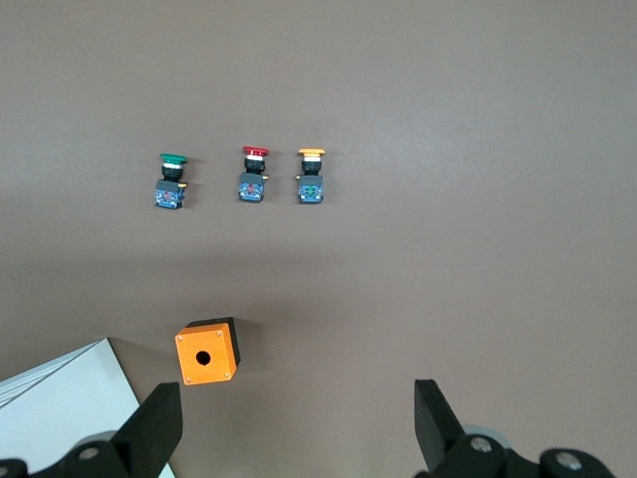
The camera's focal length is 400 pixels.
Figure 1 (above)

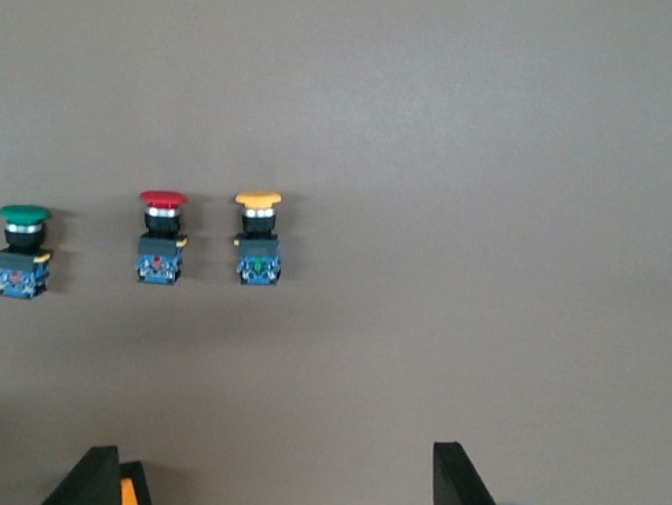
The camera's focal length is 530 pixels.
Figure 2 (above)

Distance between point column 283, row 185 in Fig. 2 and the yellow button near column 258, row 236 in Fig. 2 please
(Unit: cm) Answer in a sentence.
Going straight from point column 283, row 185 in Fig. 2 to the yellow button near column 258, row 236 in Fig. 2 covers 5.2cm.
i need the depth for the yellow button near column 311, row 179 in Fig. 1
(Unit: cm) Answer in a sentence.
The distance between the camera and the yellow button near column 311, row 179 in Fig. 1 comes out to 57.6cm.
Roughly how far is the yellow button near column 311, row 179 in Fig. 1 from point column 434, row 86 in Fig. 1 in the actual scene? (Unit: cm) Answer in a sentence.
The straight-line distance between the yellow button near column 311, row 179 in Fig. 1 and point column 434, row 86 in Fig. 1 is 22.4cm.
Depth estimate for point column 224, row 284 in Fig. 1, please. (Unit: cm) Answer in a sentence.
In camera coordinates, point column 224, row 284 in Fig. 1 has a depth of 63.0cm.
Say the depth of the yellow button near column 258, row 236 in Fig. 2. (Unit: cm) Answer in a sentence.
The yellow button near column 258, row 236 in Fig. 2 is at a depth of 45.9cm.
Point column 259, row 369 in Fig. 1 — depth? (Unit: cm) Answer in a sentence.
Relative to the camera, point column 259, row 369 in Fig. 1 sits at a depth of 64.6cm.
